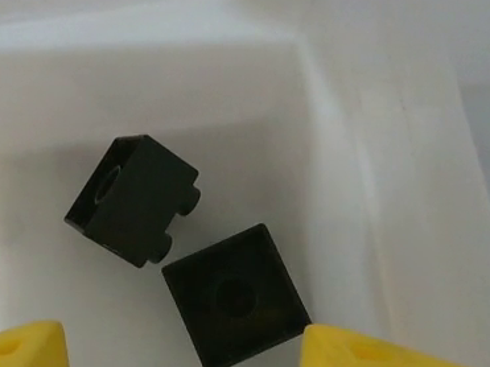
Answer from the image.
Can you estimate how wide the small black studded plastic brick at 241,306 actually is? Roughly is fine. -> Roughly 32 mm
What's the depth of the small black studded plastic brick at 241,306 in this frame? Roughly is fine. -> Roughly 145 mm
